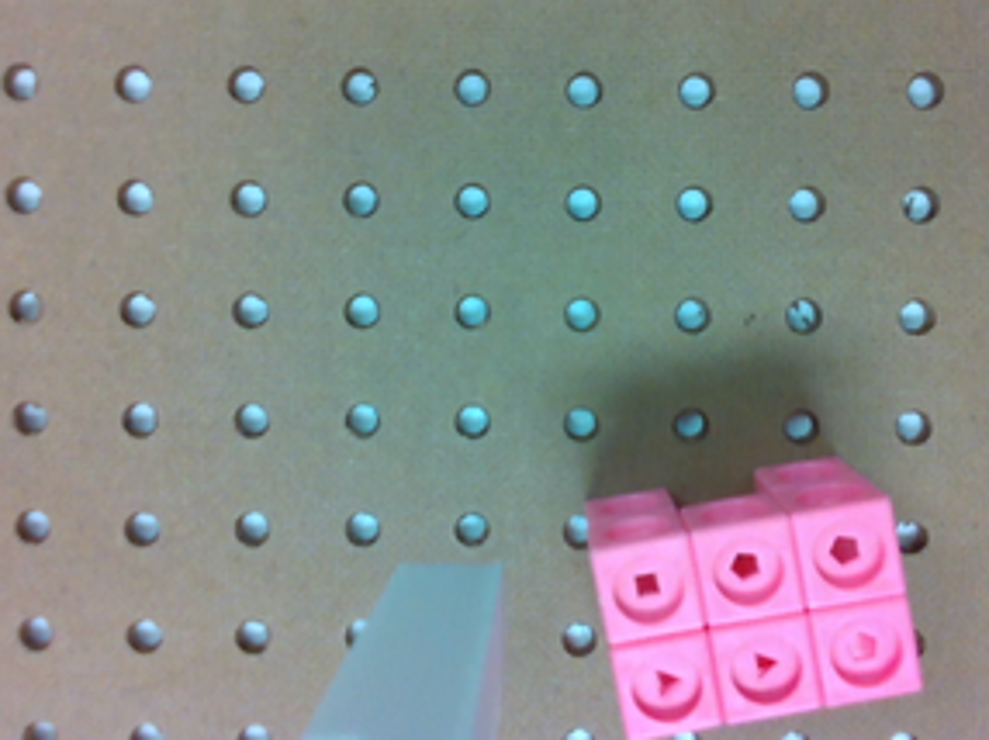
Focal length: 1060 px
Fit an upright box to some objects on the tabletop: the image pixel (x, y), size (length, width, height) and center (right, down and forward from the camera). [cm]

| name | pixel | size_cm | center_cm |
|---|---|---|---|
| pink plastic cube block | [641, 551] | [2.1, 1.9, 4.1] | [3.1, 3.9, 22.7] |
| pink plastic cube block | [845, 527] | [2.2, 2.0, 4.0] | [6.9, 3.2, 22.4] |

